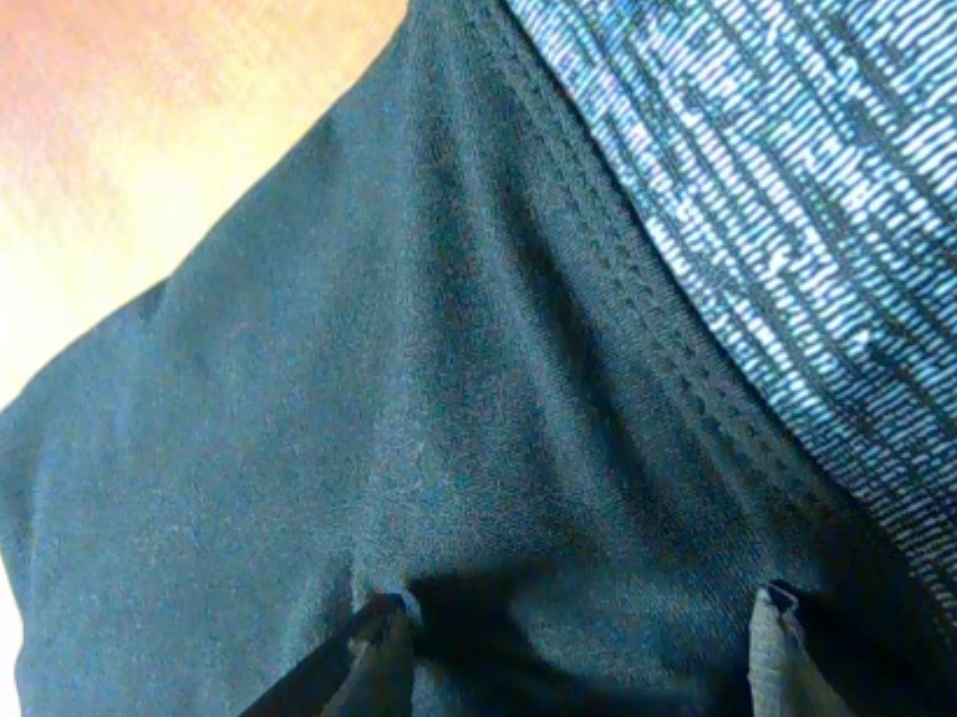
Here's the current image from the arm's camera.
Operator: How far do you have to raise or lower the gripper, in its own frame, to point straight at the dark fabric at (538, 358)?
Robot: Looking through the wrist camera, the vertical separation between the gripper's forward line and the dark fabric at (538, 358) is 3 cm up.
